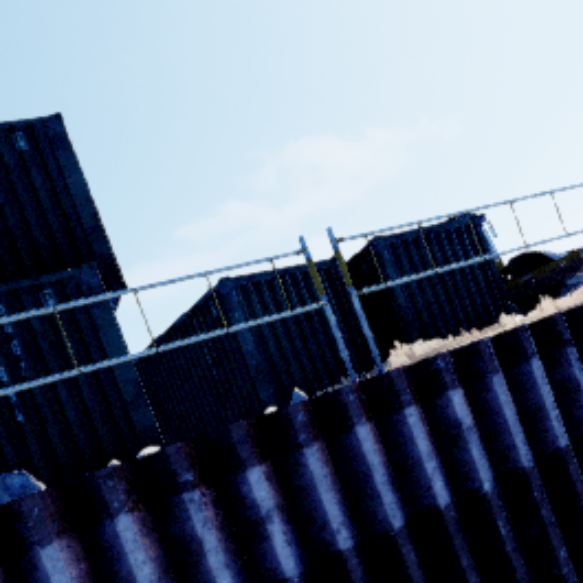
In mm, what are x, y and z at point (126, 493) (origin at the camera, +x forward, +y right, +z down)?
(4841, -1140, 1435)

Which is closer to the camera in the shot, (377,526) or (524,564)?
(377,526)

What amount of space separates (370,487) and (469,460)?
1.02 metres

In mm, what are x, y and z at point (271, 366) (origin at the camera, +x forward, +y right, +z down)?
(11777, -292, 1326)

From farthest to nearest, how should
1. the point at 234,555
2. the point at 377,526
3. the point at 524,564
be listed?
the point at 524,564 > the point at 377,526 > the point at 234,555

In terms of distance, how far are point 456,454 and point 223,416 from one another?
24.4ft

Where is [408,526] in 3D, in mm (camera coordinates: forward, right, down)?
(5536, 977, 1969)

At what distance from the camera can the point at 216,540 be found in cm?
491

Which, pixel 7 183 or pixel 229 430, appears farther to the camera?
pixel 7 183

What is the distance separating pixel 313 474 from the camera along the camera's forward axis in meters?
5.33

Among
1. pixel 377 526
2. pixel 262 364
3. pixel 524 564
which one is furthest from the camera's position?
pixel 262 364

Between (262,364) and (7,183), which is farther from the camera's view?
(262,364)

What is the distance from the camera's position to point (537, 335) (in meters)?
6.81

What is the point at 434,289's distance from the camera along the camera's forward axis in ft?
42.9

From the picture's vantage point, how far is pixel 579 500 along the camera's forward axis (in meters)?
6.20

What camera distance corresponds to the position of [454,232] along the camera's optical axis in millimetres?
13721

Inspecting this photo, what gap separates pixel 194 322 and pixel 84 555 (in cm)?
829

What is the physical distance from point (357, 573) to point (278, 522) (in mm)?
774

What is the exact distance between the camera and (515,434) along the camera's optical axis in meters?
6.16

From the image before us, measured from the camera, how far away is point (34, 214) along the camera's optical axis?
10519 millimetres

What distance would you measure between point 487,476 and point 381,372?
1.33 m

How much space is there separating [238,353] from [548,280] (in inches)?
333

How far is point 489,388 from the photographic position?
246 inches
